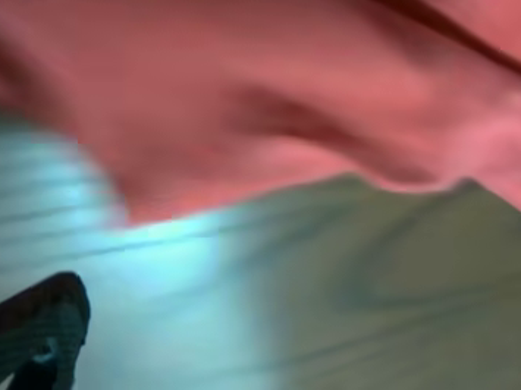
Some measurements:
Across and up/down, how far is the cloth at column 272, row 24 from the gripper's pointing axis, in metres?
0.011m left / 0.041m up
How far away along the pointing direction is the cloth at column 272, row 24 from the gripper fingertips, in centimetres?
5.5cm
